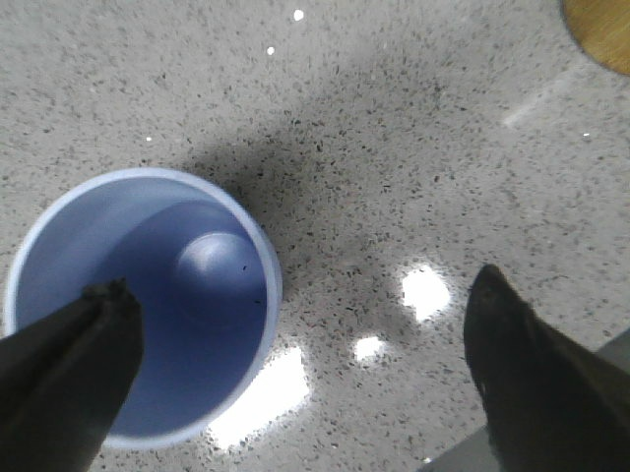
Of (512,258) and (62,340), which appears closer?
(62,340)

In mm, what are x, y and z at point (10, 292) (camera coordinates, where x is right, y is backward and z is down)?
(-88, -140, 23)

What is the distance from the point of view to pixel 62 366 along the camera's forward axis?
0.244 ft

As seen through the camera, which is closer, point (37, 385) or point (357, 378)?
point (37, 385)

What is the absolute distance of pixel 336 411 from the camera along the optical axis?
23.6cm

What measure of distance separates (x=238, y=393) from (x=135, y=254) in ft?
0.314

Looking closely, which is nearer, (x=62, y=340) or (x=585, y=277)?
(x=62, y=340)

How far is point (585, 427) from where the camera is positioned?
6.9 cm

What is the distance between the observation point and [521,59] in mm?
249

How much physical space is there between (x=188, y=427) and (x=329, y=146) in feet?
0.507

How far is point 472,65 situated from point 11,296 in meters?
0.224

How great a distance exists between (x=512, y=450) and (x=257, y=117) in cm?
20.0

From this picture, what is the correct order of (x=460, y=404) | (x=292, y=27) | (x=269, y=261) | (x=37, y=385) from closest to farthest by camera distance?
(x=37, y=385), (x=269, y=261), (x=460, y=404), (x=292, y=27)

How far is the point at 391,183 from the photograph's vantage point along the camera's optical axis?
245 mm

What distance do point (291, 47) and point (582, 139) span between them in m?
0.155

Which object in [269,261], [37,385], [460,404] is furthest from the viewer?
[460,404]

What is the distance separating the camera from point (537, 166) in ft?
0.798

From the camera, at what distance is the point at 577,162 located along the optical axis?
24.3cm

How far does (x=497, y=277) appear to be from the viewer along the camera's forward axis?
0.095 meters

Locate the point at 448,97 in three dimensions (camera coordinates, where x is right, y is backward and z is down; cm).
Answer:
(6.8, -24.8, -6.0)

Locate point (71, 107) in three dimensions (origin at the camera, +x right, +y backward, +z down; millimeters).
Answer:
(-128, -255, -56)

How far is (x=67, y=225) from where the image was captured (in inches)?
5.92

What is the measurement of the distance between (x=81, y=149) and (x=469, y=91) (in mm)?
202
